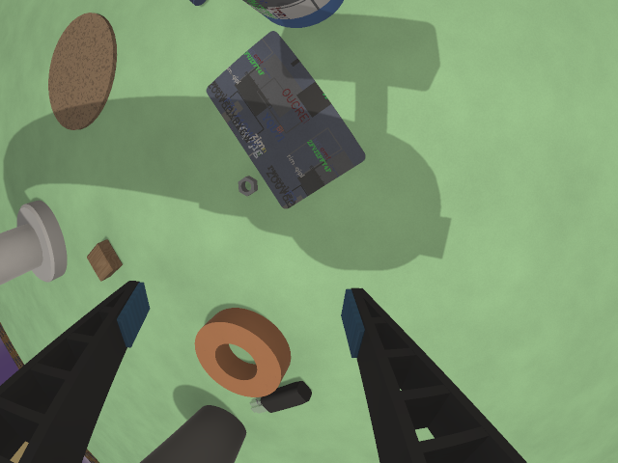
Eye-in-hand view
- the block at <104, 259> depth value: 21.3 centimeters
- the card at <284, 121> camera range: 15.8 centimeters
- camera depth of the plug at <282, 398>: 20.1 centimeters
